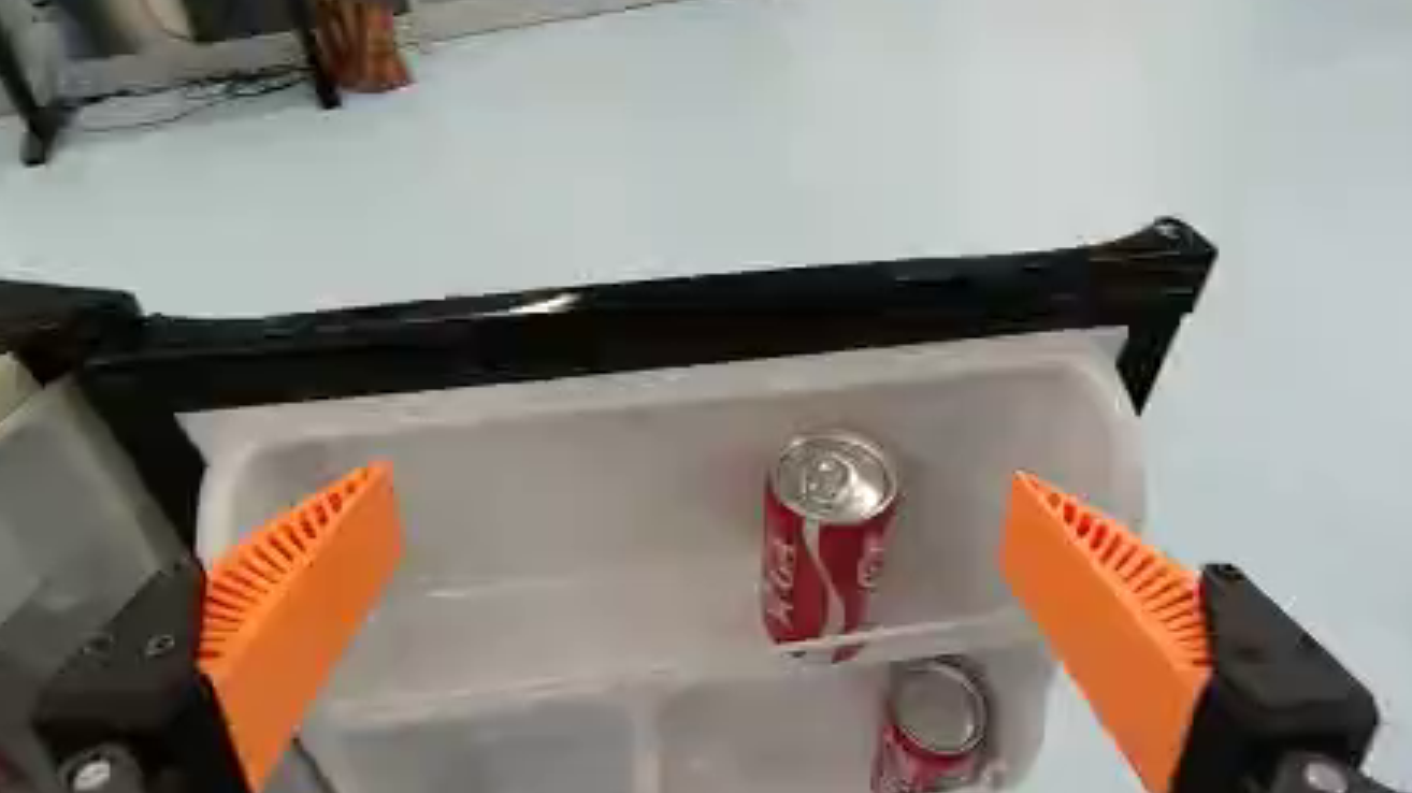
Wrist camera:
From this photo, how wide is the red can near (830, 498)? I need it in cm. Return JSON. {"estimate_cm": 4.9}
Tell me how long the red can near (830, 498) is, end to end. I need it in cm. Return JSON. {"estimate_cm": 9.5}
